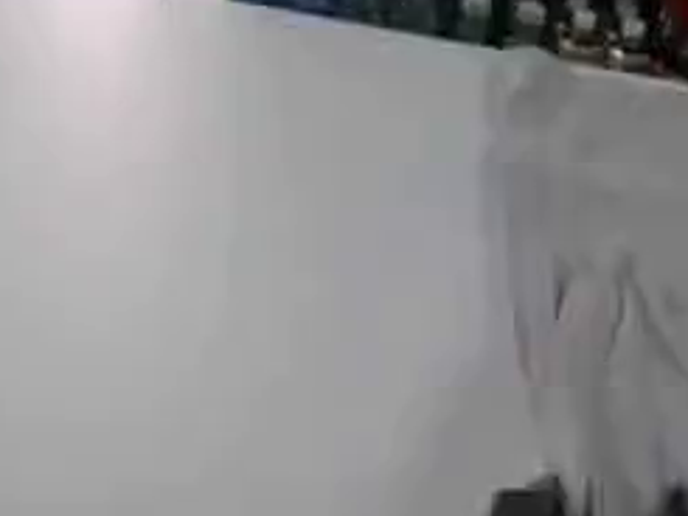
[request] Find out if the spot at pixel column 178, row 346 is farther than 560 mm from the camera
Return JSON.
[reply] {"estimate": false}
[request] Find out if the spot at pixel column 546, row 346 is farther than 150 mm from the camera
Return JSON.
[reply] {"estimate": true}
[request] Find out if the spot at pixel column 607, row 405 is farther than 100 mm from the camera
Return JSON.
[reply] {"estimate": true}
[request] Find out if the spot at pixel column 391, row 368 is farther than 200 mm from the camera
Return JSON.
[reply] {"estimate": true}
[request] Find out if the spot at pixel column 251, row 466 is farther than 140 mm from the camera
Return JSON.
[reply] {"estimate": true}
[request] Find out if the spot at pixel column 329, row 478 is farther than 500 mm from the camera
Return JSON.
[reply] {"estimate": false}
